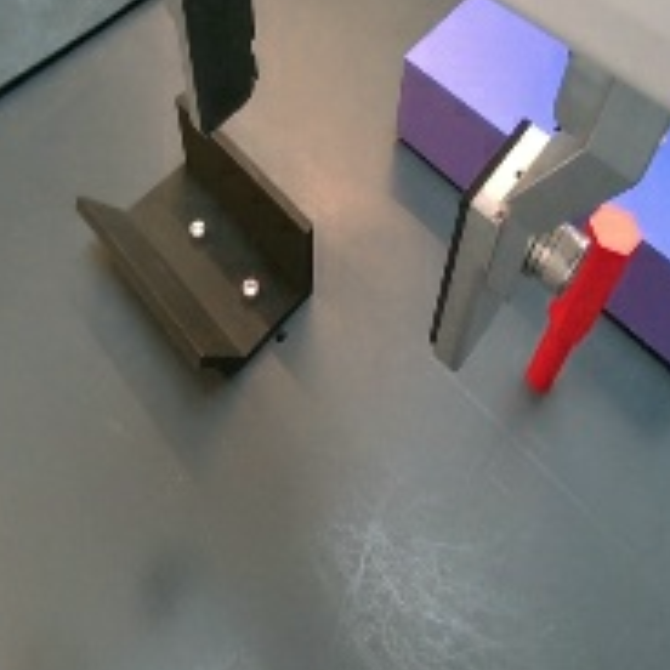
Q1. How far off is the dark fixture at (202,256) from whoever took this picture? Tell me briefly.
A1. Looks like 0.356m.

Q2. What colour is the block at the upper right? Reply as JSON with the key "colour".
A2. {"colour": "purple"}

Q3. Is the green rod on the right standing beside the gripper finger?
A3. The rod is red, not green.

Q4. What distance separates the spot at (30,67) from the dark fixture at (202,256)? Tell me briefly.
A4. Around 0.207m.

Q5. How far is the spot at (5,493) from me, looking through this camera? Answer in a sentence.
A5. I'd say 0.293m.

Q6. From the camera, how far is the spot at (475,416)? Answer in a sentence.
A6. It's about 0.327m away.

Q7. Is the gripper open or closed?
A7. It's open.

